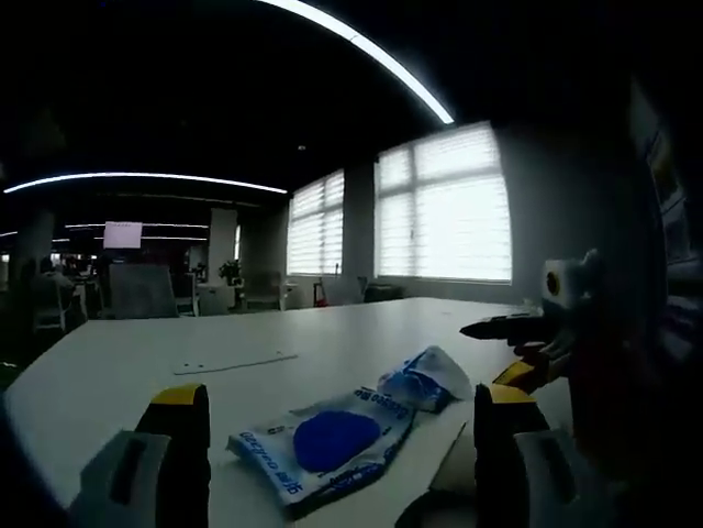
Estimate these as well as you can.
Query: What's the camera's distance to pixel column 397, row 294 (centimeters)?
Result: 265.7 centimeters from the camera.
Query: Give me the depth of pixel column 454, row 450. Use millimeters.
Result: 194 millimeters from the camera.
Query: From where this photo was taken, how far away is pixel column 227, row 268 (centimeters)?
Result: Estimated at 327.3 centimeters.
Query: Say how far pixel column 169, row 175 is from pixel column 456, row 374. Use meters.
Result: They're about 4.409 meters apart.
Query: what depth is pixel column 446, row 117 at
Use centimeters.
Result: It's 175.6 centimeters away.
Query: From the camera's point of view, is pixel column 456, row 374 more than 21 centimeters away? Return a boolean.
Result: true
